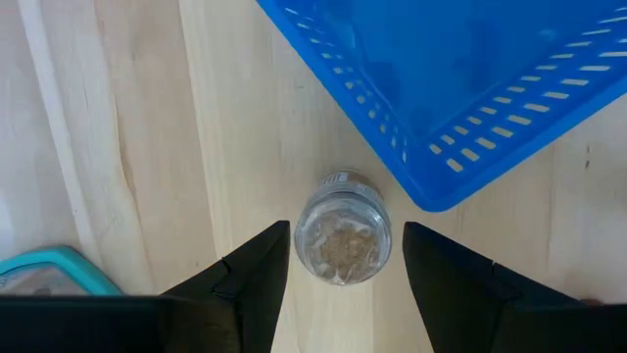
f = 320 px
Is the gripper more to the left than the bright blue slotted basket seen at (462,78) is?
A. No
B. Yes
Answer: B
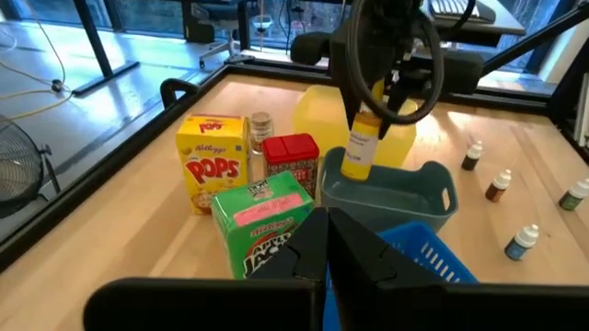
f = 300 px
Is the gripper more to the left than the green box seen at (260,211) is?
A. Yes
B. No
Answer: B
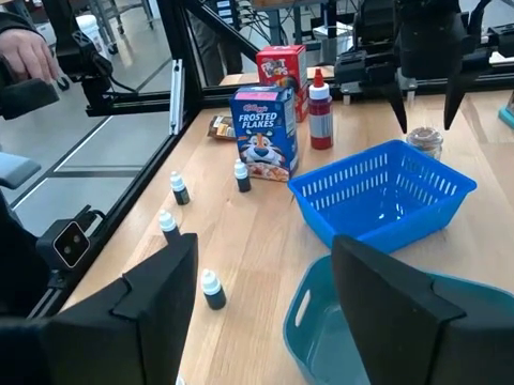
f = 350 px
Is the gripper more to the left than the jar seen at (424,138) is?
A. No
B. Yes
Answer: B
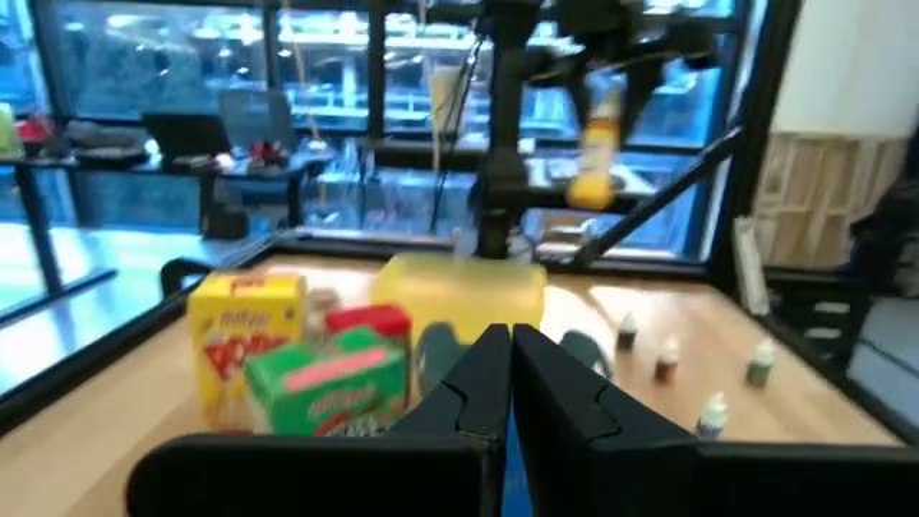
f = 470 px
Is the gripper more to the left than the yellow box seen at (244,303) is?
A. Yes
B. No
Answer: B
